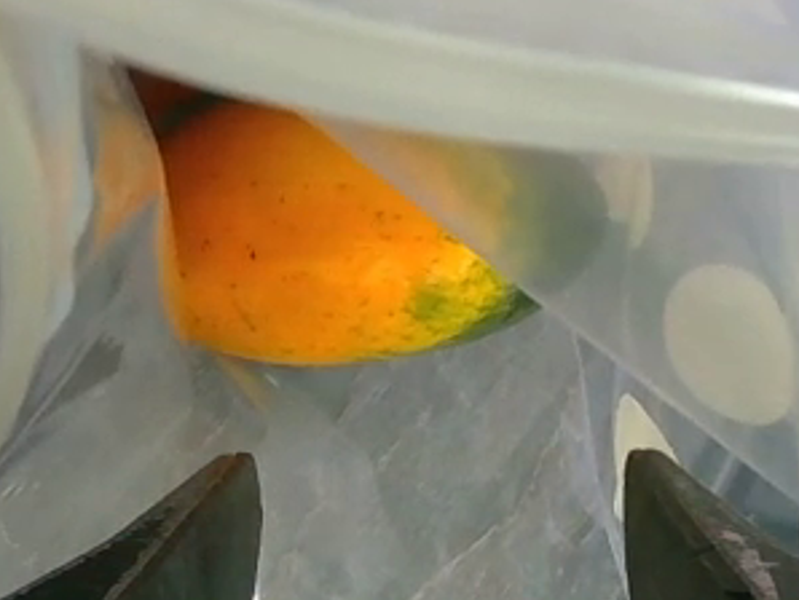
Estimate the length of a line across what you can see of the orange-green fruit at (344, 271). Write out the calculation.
Real span ≈ 3.9 cm
Endpoints: (344, 148), (344, 362)
Span in pixels = 362 − 148 = 214 px
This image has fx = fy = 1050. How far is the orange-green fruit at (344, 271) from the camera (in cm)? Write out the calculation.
Depth = focal length × real span ÷ span in pixels = 1050 × 3.9 ÷ 214 = 19.1 cm
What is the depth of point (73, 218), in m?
0.191
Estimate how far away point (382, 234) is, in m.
0.186
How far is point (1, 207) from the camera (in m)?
0.184
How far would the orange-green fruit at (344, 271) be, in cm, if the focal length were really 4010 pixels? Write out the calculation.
Depth = focal length × real span ÷ span in pixels = 4010 × 3.9 ÷ 214 = 73.1 cm
